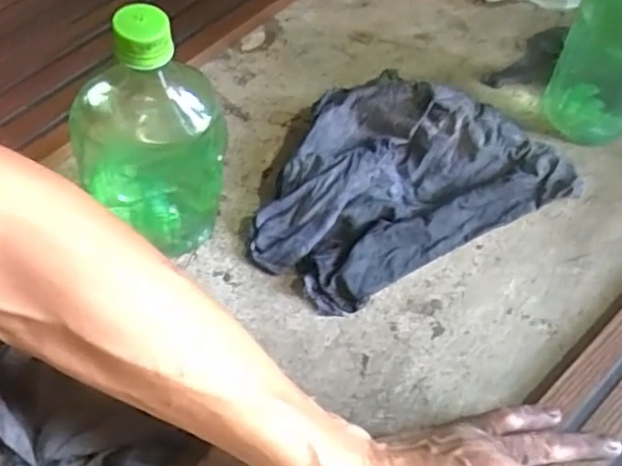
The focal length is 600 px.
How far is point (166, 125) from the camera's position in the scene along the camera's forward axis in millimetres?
359

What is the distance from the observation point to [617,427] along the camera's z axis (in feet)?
1.25

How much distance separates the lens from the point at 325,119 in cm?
48.0

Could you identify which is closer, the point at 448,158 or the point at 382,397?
the point at 382,397

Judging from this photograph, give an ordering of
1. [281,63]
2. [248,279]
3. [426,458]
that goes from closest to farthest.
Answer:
1. [426,458]
2. [248,279]
3. [281,63]

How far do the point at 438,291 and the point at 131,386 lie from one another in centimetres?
24.4

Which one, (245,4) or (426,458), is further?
(245,4)

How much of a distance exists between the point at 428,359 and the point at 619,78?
25.4 centimetres

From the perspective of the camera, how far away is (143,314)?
267 millimetres

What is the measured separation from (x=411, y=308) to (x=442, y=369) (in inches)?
1.93

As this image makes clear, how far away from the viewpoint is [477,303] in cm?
44.2

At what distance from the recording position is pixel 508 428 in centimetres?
36.8

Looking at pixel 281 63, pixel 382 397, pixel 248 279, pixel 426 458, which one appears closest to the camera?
pixel 426 458

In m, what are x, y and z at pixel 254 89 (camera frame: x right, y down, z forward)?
(-0.052, -0.132, 0.550)

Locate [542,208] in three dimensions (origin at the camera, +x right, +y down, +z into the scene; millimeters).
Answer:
(185, -19, 479)

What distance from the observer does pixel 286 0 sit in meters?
0.60

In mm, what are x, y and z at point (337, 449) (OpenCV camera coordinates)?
(14, 118, 328)

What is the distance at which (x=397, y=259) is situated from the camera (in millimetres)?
451

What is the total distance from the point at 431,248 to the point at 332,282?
0.09m

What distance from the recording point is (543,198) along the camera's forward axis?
47.9 cm

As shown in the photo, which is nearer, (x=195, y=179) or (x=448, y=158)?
(x=195, y=179)

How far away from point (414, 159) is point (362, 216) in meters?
0.07

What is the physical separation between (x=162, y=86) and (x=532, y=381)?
308 mm
